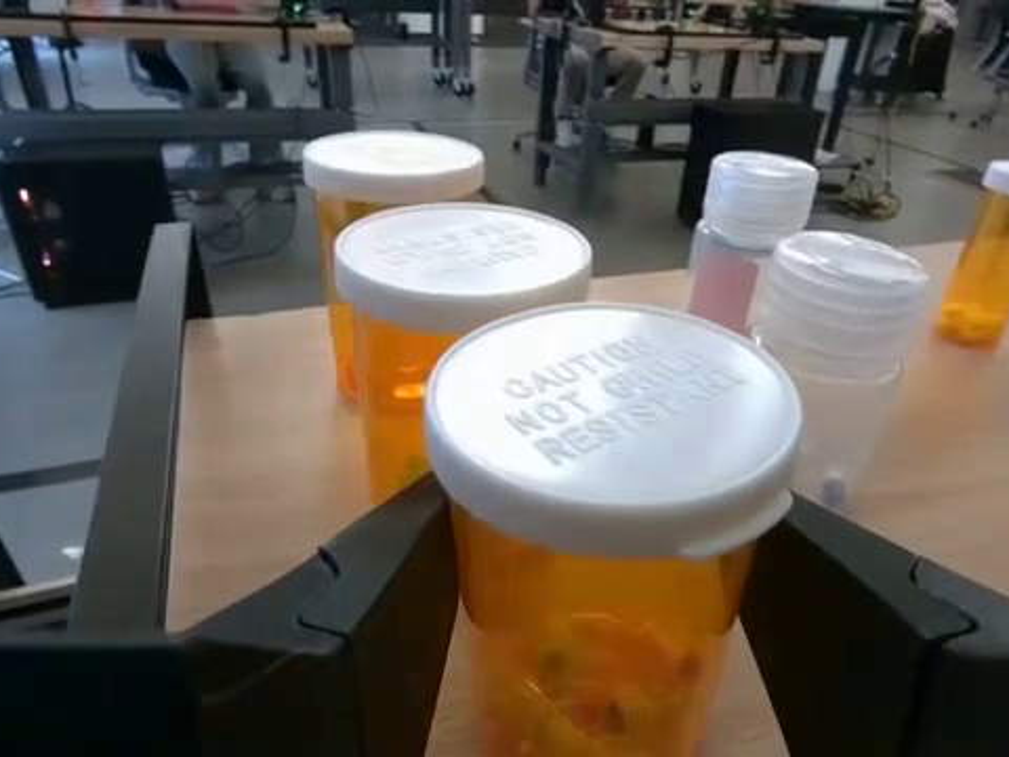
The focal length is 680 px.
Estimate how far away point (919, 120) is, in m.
5.26
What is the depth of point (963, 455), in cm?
18.9
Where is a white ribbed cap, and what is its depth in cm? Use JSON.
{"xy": [759, 186], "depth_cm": 20.0}
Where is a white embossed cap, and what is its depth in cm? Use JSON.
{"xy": [614, 411], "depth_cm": 8.0}
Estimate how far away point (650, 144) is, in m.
3.67
